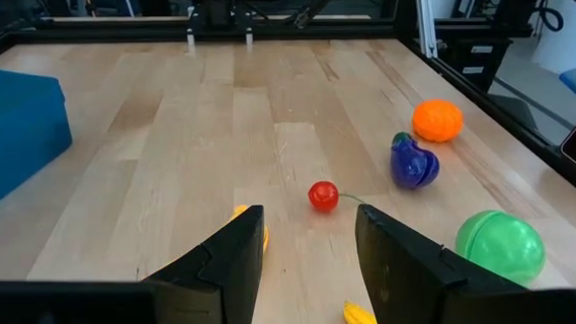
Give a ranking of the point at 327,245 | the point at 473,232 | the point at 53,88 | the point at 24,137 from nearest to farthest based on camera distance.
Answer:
the point at 473,232 < the point at 327,245 < the point at 24,137 < the point at 53,88

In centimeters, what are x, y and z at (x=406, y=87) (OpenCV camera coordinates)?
(17.3, -10.9, 48.1)

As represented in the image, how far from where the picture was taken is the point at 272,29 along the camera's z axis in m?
0.622

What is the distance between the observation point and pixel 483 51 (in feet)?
2.248

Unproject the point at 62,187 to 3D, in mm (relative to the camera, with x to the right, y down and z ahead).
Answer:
(-203, 23, 288)

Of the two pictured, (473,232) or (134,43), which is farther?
(134,43)

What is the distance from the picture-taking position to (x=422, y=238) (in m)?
0.080

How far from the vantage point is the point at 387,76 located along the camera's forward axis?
1.670 ft

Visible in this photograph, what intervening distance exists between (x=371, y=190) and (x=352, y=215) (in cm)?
3.8

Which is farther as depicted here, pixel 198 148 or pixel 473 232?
pixel 198 148

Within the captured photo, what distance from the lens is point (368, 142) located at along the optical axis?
363 millimetres

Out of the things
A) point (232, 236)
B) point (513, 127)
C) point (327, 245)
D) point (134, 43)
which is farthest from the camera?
point (134, 43)

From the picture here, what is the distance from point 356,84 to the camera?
481 mm

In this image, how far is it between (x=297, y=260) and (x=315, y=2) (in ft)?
1.691

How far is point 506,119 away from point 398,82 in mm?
151

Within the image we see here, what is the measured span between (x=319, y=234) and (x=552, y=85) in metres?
3.107

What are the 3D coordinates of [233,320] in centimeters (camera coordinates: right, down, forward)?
(-1.1, 3.2, 6.6)

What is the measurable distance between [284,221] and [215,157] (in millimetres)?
110

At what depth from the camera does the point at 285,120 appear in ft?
1.289

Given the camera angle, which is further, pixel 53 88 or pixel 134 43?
pixel 134 43

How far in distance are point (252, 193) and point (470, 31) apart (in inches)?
24.67

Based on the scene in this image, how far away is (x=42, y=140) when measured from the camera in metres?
0.302

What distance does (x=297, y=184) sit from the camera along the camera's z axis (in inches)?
11.93
